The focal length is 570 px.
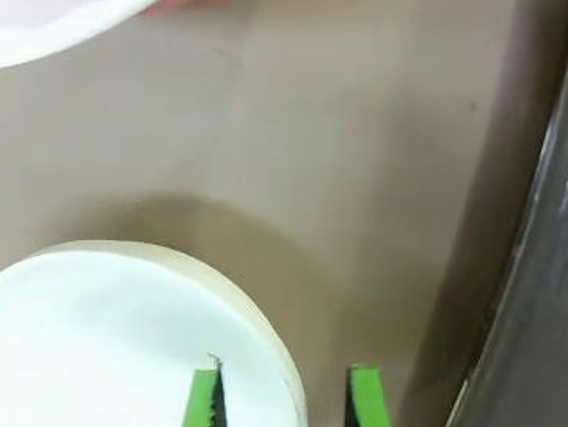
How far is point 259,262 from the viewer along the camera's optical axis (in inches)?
7.18

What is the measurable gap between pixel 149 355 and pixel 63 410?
0.037 m

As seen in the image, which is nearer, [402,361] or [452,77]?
[452,77]

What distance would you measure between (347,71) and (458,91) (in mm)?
34

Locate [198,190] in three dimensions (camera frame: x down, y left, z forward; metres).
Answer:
(-0.007, 0.027, 0.178)

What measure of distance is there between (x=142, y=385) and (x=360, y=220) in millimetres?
83

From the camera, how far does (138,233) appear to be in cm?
18.4

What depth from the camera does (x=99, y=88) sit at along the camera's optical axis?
17.2cm

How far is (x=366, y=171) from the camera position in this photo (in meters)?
0.171

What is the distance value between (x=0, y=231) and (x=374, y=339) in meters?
0.138

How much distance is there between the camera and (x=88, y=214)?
0.184 meters

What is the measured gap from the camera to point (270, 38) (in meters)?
0.163

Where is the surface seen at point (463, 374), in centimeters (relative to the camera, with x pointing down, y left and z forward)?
(5.5, -6.3, 18.5)

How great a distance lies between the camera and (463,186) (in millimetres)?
169

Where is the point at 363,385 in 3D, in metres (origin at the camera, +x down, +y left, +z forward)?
(0.041, -0.019, 0.131)

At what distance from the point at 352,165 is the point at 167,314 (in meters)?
0.070

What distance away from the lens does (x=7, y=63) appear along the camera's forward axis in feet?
0.214

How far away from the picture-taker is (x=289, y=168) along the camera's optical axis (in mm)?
173

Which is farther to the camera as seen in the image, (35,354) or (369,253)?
(369,253)

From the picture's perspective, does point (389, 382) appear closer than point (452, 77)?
No

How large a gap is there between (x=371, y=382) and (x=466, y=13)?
108mm
